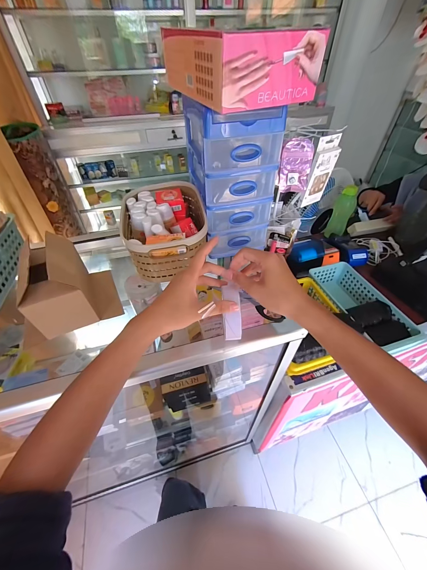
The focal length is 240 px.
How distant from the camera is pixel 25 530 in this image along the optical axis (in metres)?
0.191

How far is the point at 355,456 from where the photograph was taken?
110.2 centimetres

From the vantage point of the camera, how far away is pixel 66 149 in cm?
147.6

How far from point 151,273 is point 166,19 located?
5.384 feet

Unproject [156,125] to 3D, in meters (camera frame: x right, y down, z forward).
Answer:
(-0.346, -0.976, 1.451)

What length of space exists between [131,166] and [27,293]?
1.554m

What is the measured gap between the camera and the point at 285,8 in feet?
4.729

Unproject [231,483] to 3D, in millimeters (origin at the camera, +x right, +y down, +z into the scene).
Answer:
(83, 911, 1087)

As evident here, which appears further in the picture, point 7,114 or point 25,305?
point 7,114

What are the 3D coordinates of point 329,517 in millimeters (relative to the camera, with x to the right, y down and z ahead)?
(480, 965, 984)

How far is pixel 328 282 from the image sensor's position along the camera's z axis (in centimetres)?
79.9

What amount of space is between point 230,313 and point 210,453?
1.000 metres

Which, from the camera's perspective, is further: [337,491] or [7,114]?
[7,114]

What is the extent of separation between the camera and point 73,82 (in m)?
1.438

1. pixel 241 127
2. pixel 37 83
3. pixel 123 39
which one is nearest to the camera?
pixel 241 127

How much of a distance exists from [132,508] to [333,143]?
150.6cm

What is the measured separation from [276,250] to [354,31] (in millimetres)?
1890

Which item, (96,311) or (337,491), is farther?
(337,491)

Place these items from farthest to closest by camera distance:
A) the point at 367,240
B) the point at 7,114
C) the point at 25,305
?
the point at 7,114
the point at 367,240
the point at 25,305

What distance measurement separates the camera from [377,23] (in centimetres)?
157.9

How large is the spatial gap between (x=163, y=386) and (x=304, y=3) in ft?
7.185

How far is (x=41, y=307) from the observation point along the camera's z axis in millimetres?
324

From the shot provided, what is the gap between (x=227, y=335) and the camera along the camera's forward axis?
0.338m
